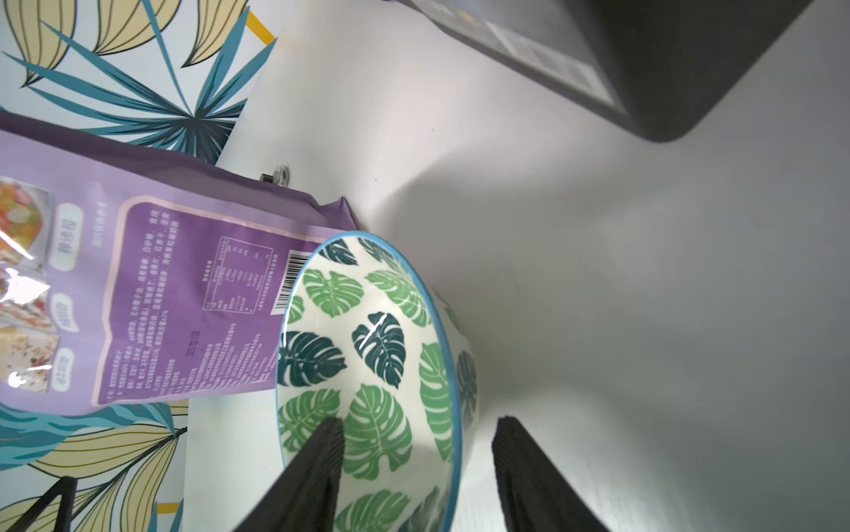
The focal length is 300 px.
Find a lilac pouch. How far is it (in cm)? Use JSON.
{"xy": [164, 250], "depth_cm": 15.3}
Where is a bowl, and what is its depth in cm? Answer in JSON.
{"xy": [376, 362], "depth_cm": 16.7}
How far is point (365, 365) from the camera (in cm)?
16.8
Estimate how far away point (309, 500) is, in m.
0.07
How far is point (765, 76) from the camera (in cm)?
8.1
